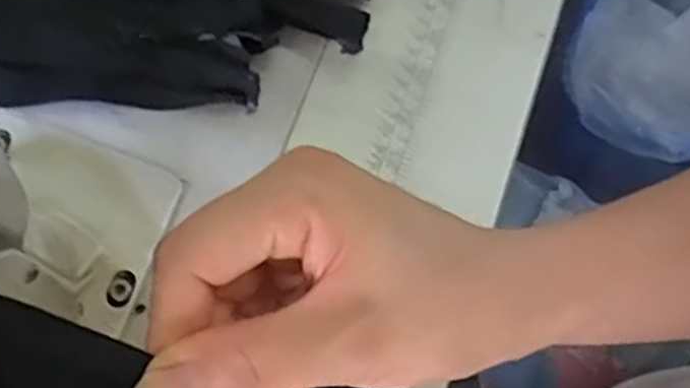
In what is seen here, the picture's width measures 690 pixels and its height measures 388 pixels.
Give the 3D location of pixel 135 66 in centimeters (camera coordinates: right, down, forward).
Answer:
(-10.5, -6.4, 39.4)

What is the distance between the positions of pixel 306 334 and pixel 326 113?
223 millimetres

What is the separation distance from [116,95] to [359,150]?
0.418 ft

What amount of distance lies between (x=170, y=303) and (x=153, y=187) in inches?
7.57

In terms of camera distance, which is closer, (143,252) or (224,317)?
(224,317)

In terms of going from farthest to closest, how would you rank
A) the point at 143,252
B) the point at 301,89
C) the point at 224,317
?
1. the point at 301,89
2. the point at 143,252
3. the point at 224,317

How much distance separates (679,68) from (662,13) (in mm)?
66

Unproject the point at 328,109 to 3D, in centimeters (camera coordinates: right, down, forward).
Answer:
(-0.9, -4.4, 41.7)

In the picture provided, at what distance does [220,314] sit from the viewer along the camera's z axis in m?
0.221

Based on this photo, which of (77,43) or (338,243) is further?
(77,43)

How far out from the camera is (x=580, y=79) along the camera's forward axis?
594mm

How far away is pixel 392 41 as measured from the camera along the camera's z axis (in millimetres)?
432

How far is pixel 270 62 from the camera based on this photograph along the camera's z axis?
1.394 feet

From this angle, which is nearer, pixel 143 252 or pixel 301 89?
pixel 143 252

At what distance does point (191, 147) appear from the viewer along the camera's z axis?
0.403 m

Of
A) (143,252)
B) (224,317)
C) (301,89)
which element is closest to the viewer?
(224,317)

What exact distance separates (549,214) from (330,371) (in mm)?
393

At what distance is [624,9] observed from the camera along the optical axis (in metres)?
0.621

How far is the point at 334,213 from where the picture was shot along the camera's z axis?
0.684 ft

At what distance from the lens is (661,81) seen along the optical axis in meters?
0.569

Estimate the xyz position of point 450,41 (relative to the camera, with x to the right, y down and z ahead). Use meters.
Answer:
(0.057, -0.082, 0.433)

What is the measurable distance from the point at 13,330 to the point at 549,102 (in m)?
0.536

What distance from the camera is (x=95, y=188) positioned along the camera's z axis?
37.9 cm
